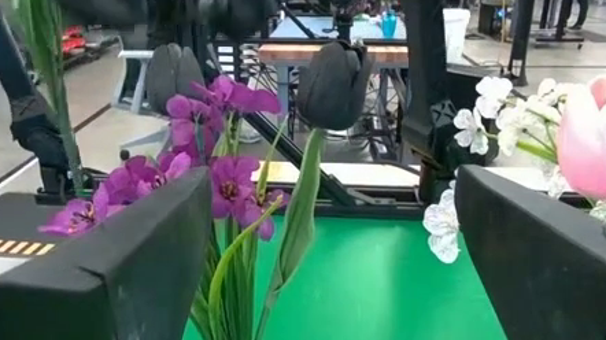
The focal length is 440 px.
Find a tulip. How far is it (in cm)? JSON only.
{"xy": [332, 88], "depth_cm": 21.3}
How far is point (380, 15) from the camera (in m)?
2.239
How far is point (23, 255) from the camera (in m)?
1.918
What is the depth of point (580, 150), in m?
0.164
